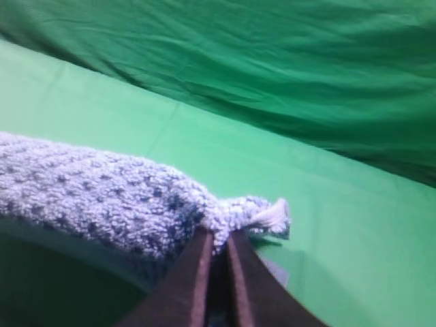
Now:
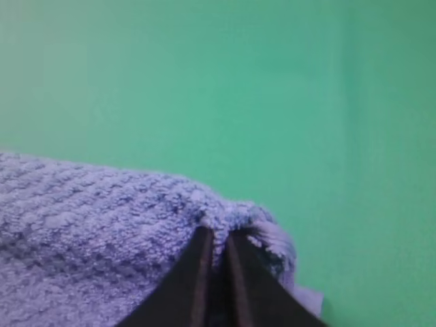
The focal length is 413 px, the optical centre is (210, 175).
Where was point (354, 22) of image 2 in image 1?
[318, 225]
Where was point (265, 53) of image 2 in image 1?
[266, 239]
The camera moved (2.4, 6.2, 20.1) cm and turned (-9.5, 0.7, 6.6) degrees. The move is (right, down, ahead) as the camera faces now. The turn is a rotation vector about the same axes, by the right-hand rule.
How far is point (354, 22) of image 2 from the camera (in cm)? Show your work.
Match in image 1: (318, 225)
Lens distortion: small
Without the rotation = (318, 225) rotated by (9.5, -0.7, -6.6) degrees = (313, 144)
Shift in y = 144 − 22 = 122 px
Pixels from centre = 144 − 175 = -31 px
Depth = (focal length × move down − pixels from centre × move ahead) ÷ shift = (413 × 6.2 − (-31) × 20.1) ÷ 122 = (2560.6 − (-623.1)) ÷ 122 = 3183.7 ÷ 122 = 26.1 cm
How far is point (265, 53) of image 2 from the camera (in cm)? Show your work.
Match in image 1: (266, 239)
Lens distortion: small
Without the rotation = (266, 239) rotated by (9.5, -0.7, -6.6) degrees = (263, 164)
Shift in y = 164 − 53 = 111 px
Pixels from centre = 164 − 175 = -11 px
Depth = (focal length × move down − pixels from centre × move ahead) ÷ shift = (413 × 6.2 − (-11) × 20.1) ÷ 111 = (2560.6 − (-221.1)) ÷ 111 = 2781.7 ÷ 111 = 25.1 cm
